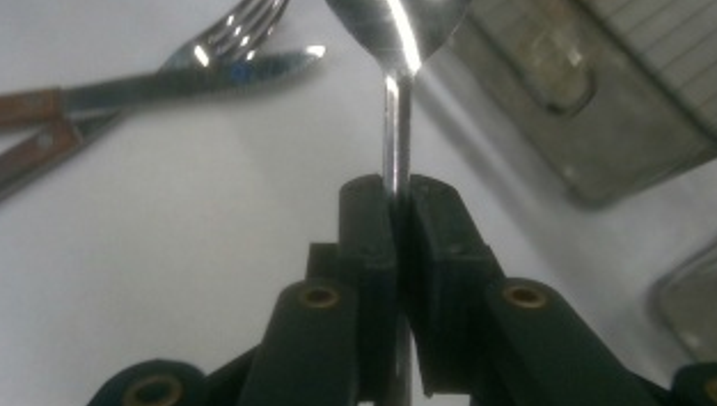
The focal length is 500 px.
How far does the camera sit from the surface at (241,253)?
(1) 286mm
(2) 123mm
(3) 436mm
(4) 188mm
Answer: (4)
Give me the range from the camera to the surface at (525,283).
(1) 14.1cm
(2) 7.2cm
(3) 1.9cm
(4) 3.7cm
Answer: (2)
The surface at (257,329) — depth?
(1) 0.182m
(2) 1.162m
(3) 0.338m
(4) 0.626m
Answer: (1)
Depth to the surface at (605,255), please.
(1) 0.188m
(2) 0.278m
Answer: (1)
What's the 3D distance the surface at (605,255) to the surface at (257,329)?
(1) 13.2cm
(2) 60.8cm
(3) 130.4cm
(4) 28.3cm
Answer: (1)
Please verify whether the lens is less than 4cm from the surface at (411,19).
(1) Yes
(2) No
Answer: (2)
